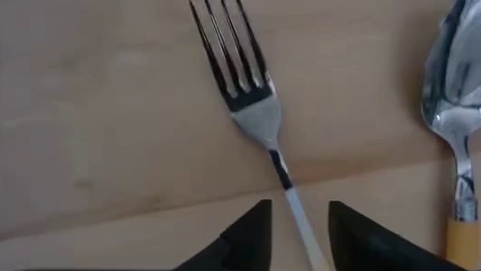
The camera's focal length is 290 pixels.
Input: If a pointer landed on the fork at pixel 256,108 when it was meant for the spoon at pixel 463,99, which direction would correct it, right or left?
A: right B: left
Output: A
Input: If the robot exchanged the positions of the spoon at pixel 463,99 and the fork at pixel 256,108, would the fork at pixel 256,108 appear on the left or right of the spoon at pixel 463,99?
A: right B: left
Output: A
